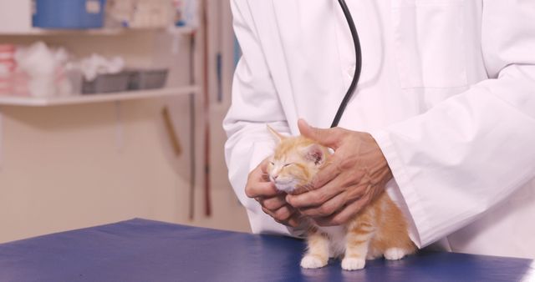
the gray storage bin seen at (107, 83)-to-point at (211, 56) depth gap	73 cm.
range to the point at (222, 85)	419 cm.
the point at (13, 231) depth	333 cm.
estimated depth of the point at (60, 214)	351 cm.
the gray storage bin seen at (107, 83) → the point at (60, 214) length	41 cm.
